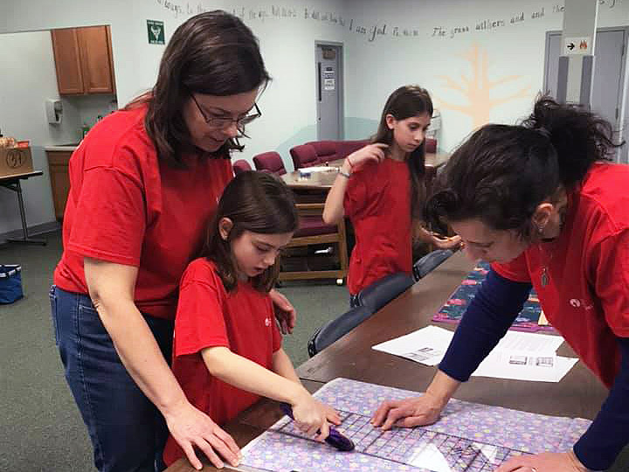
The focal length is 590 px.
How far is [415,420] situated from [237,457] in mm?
353

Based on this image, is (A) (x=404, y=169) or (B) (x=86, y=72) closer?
(A) (x=404, y=169)

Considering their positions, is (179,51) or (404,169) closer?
(179,51)

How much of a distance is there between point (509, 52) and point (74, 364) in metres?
7.42

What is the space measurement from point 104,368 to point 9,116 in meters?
5.85

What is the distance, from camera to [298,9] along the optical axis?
7086 mm

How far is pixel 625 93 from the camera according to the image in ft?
23.4

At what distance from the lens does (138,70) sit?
15.7ft

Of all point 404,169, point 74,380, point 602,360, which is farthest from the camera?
point 404,169

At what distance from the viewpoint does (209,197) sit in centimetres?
131

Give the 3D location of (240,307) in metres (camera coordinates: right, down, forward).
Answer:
(-0.16, 0.16, 1.30)

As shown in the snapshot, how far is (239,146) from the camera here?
137 centimetres

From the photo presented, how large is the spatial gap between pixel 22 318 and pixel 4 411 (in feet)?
4.37

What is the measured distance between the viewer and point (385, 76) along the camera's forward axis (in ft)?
27.1

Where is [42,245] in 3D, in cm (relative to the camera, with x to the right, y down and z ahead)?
(-269, 9, 588)

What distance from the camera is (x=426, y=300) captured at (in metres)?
2.04

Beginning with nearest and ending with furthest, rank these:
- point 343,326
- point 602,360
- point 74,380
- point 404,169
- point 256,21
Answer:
1. point 602,360
2. point 74,380
3. point 343,326
4. point 404,169
5. point 256,21

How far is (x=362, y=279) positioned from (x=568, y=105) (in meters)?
1.48

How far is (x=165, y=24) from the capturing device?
508 centimetres

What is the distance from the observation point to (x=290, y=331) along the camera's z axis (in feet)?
5.14

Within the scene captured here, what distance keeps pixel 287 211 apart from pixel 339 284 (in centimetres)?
332

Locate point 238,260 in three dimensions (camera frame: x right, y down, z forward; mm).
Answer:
(-165, 52, 1298)

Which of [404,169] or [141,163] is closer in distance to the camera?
[141,163]
